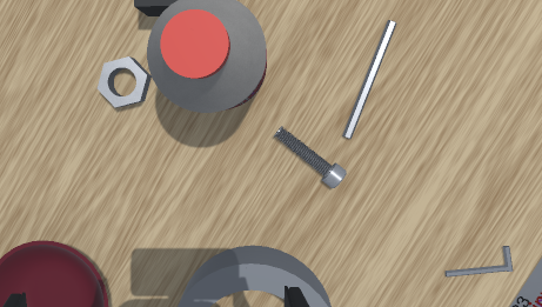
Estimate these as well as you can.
From where the picture was taken, the bolt at 313,159 is about 41.9 cm away.
The depth at the bowl at 52,300 is 43.4 cm.
The nut at 111,74 appears at a camera distance of 41.0 cm.
A string stretched from the bowl at 52,300 to the spot at pixel 508,45 would measure 36.6 cm.
The picture puts the bottle at 207,52 at a depth of 25.8 cm.
From the viewpoint of this photo, the spot at pixel 450,18 is 42.2 cm away.
Measured point to point, the nut at 111,74 and the bottle at 207,52 are 17.5 cm apart.
